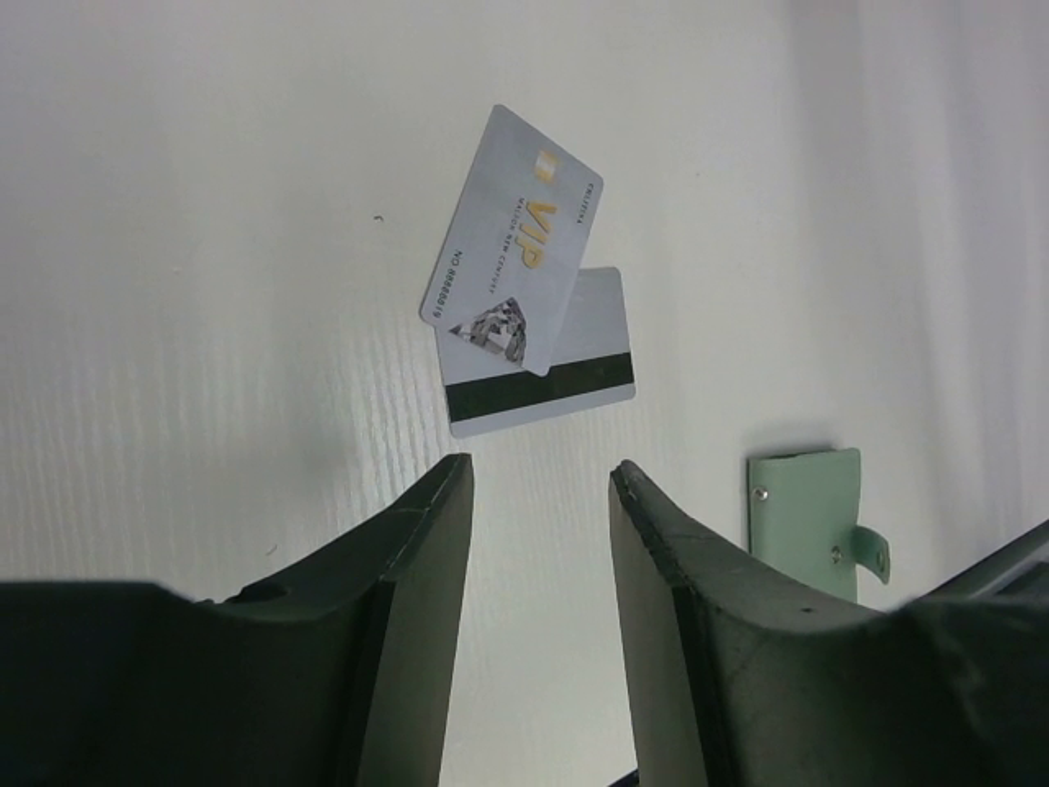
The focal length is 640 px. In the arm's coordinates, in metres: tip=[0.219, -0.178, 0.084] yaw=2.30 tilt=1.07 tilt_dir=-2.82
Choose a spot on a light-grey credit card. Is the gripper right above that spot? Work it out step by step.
Light-grey credit card: pixel (512, 254)
Where the gripper would land: (410, 466)
Error right in the picture ≈ 0.037 m
Error up in the picture ≈ 0.074 m
Picture right, in the arm's axes = (cos(yaw), sin(yaw)) = (cos(2.30), sin(2.30)) = (-0.666, 0.746)
Picture up, in the arm's axes = (-sin(yaw), cos(yaw)) = (-0.746, -0.666)
Move = error right × picture right + error up × picture up = 0.037 × (-0.666, 0.746) + 0.074 × (-0.746, -0.666) = (-0.080, -0.022) m
New position = tip + move = (0.219, -0.178) + (-0.080, -0.022) = (0.139, -0.200) m
Distance to move = √((-0.080)² + (-0.022)²) = 0.083 m
Lined up (within 0.02 m)? 0.083 ≥ 0.02, so no
